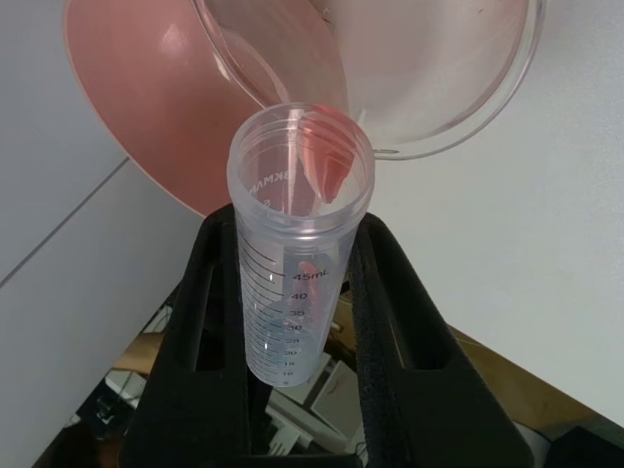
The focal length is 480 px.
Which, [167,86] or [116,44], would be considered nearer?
[116,44]

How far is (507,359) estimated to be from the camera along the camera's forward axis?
38.4cm

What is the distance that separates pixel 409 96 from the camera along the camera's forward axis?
0.814 feet

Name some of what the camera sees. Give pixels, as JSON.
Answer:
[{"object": "beaker", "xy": [453, 93]}]

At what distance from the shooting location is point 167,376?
7.4cm

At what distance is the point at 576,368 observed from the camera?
0.347m

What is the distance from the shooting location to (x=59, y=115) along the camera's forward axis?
1.082ft

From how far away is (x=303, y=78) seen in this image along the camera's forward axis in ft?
0.598

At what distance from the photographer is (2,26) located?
10.07 inches

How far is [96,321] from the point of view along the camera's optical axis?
21.37 inches

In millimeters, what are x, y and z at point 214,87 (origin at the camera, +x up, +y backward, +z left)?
(88, -286, 59)

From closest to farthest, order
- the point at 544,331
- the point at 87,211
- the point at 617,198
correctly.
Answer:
the point at 617,198
the point at 544,331
the point at 87,211

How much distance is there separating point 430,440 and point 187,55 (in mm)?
258

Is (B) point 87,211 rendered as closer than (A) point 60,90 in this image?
No

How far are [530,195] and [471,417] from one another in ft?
0.681

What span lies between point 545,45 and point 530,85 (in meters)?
0.018

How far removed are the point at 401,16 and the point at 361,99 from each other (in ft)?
0.176

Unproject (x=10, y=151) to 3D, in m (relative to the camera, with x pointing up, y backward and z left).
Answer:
(0.056, -0.305, 0.204)
